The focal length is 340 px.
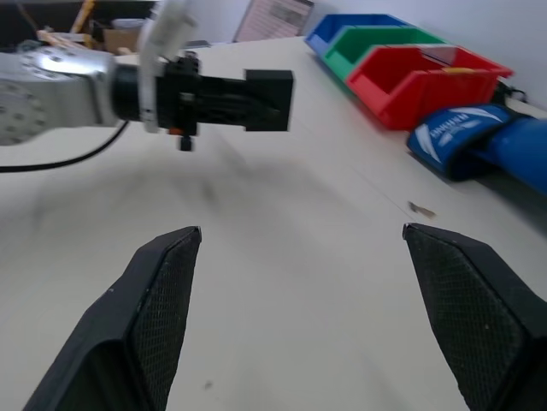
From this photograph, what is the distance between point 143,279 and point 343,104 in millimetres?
500

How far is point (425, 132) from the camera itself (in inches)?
15.42

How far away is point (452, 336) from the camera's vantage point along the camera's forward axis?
77 millimetres

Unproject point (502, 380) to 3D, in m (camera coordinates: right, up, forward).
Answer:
(0.043, -0.032, 0.061)

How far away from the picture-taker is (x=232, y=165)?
37.6 centimetres

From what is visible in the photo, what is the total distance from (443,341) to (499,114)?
37.6 cm

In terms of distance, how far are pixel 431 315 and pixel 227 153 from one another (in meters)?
0.329

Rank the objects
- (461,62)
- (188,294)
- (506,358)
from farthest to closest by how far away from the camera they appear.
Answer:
(461,62) → (188,294) → (506,358)

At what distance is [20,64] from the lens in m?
0.255

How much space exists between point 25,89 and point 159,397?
0.888 feet

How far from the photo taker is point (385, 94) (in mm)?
448

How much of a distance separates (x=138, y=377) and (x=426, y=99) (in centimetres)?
48.3

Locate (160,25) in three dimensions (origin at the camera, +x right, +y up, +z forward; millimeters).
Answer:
(-75, 125, 237)

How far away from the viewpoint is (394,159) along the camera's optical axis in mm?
414

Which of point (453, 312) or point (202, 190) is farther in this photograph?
point (202, 190)

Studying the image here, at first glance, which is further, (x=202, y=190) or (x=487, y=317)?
(x=202, y=190)

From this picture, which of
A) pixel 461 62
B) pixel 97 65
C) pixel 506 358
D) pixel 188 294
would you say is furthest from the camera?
pixel 461 62

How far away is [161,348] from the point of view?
6.9cm

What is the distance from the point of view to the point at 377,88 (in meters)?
0.464

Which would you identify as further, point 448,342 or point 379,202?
point 379,202

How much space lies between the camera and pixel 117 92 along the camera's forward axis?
0.896 feet

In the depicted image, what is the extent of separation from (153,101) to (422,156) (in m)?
0.301

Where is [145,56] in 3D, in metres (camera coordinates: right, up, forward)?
(-0.091, 0.109, 0.252)
